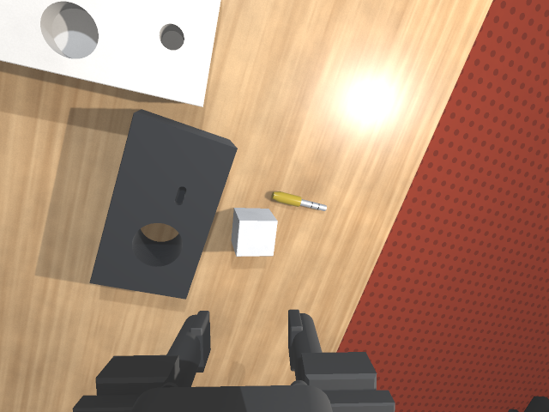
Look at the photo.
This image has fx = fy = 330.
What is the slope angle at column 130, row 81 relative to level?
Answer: 0 deg
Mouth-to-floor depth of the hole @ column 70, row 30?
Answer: 2 centimetres
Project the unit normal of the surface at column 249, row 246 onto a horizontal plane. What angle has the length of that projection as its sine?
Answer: 0 deg
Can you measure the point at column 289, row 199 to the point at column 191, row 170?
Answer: 10 centimetres
